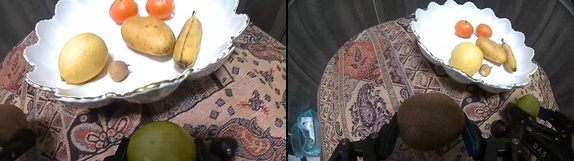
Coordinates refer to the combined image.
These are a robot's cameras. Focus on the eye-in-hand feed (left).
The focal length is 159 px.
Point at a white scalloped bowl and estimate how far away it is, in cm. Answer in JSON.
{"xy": [133, 91], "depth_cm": 9.6}
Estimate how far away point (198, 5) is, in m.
0.210
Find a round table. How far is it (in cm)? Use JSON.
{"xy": [275, 82], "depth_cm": 16.7}
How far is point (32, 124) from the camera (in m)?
0.160
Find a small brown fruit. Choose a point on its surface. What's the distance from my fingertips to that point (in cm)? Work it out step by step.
Where the fingertips would meet: at (162, 143), depth ≈ 12.9 cm
Small brown fruit: at (118, 70), depth ≈ 16.4 cm
Forward = object depth - fingertip depth = 16.4 - 12.9 = 3.5 cm
Right of the fingertips ≈ -4.7 cm
Down from the fingertips ≈ -6.8 cm
Distance = √(forward² + right² + down²) = √(3.5² + (-4.7)² + (-6.8)²) = 9.0 cm
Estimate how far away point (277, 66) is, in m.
0.179
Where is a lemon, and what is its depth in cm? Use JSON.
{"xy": [82, 57], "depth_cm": 14.2}
